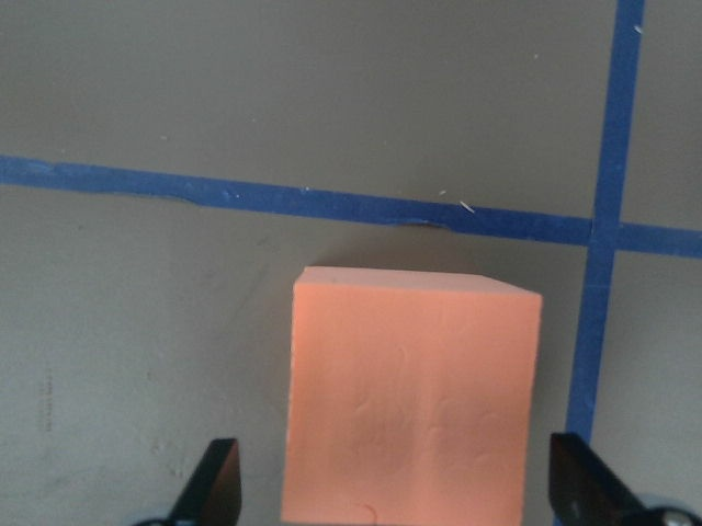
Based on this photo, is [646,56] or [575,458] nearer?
[575,458]

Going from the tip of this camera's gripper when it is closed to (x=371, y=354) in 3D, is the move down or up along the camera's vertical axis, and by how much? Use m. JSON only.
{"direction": "up", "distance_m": 0.036}

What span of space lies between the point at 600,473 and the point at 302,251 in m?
0.112

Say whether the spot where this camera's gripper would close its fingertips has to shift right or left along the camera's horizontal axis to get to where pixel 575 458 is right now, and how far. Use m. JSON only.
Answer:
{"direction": "right", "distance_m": 0.045}

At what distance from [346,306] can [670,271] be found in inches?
5.16

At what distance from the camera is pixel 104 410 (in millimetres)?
184

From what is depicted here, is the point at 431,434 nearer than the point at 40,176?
Yes

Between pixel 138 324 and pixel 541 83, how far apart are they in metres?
0.166

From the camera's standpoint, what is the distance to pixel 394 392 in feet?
0.409

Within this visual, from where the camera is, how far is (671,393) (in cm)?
18.7

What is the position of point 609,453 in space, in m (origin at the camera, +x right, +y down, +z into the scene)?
(0.095, 0.070, 0.188)

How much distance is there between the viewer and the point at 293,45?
0.575 ft

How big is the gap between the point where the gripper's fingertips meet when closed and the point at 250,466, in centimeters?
5.8

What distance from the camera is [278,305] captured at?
0.182m

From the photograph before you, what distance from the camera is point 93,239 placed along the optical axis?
17.9cm

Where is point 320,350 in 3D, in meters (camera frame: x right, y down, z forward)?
(-0.008, 0.021, 0.124)

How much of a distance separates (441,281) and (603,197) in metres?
0.072

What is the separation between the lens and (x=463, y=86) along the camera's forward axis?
17.7 centimetres

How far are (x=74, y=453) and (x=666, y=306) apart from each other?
0.222 m

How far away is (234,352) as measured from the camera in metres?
0.183

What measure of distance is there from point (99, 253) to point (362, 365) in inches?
4.37

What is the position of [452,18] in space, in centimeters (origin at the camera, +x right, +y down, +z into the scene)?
(3.4, -8.5, 17.5)

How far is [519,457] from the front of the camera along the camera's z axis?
0.126 metres

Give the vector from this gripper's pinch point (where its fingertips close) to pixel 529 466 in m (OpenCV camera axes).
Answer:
(0.053, 0.017, 0.028)

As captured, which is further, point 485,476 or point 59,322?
point 59,322
